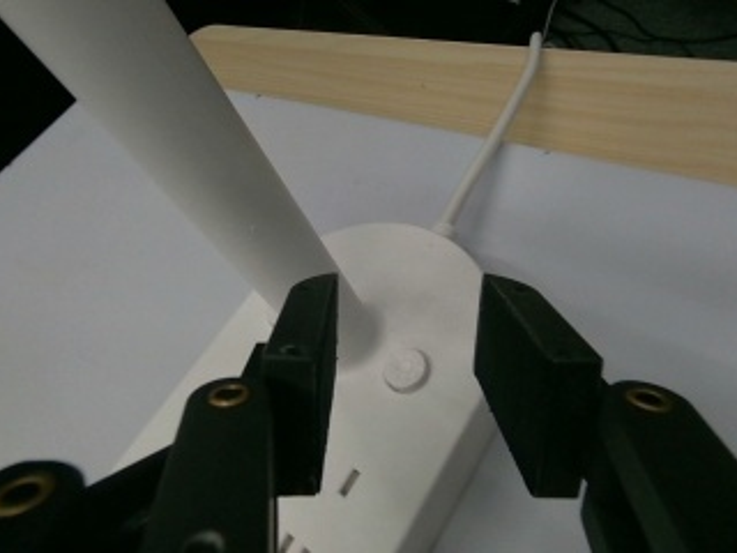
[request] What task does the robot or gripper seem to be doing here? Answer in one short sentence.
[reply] It seems to be reaching toward the base of a white device, perhaps to press its round button.
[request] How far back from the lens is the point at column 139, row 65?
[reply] 0.083 m
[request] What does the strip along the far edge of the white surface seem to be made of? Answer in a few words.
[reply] Wood or wood-look material
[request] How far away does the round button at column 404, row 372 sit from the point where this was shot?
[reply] 0.151 m
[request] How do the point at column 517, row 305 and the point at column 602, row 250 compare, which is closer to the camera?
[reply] the point at column 517, row 305
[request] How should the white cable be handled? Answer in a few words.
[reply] Gently, without pulling or snagging it
